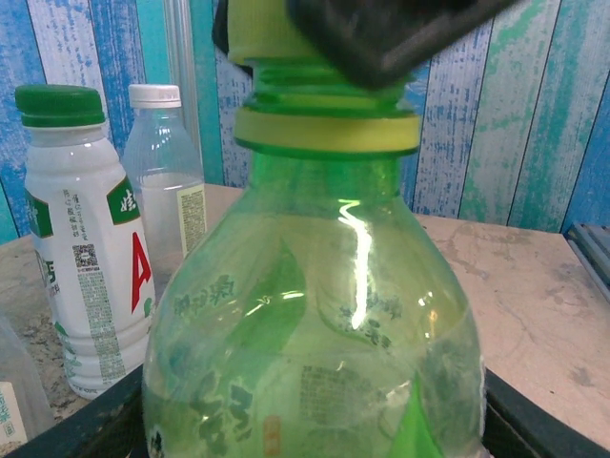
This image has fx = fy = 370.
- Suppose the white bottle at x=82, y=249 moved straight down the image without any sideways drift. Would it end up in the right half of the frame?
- No
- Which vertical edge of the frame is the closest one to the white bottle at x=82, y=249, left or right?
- Left
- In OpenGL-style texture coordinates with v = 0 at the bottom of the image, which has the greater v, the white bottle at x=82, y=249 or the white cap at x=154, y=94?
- The white cap
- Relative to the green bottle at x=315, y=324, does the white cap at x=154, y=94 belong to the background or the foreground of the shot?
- The background
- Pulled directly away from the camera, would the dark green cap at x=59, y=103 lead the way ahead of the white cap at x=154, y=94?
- No
